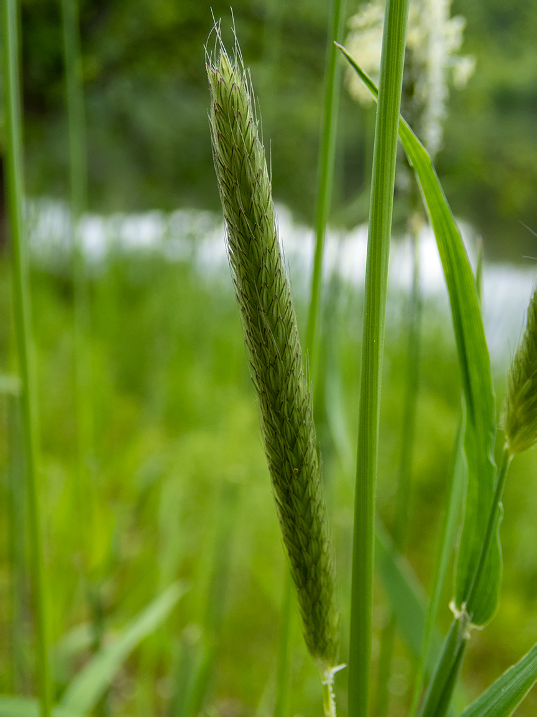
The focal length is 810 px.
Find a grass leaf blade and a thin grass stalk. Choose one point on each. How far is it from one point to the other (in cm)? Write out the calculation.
Grass leaf blade: pixel (472, 381), depth ~ 10.0 cm
Thin grass stalk: pixel (312, 296), depth ~ 11.9 cm
Offset across the image ~ 2.2 cm
Depth offset = 11.9 - 10.0 = 1.9 cm
Distance = sqrt(offset across the image**2 + depth offset**2) = sqrt(2.2**2 + 1.9**2) = 2.9 cm
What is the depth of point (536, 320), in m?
0.089
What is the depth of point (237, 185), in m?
0.078
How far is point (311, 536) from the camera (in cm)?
8.9
